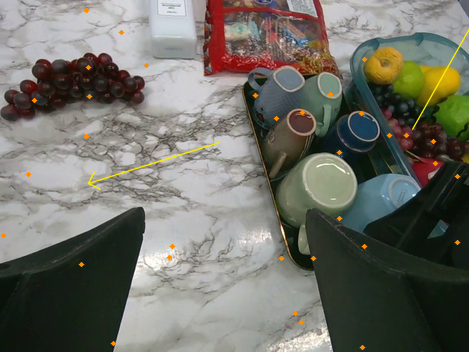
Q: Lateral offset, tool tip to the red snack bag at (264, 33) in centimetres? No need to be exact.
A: right 6 cm
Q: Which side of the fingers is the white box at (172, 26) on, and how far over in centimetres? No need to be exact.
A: left 10 cm
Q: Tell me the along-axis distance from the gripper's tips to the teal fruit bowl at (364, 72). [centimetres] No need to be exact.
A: 36 cm
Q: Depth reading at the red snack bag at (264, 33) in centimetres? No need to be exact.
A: 50 cm
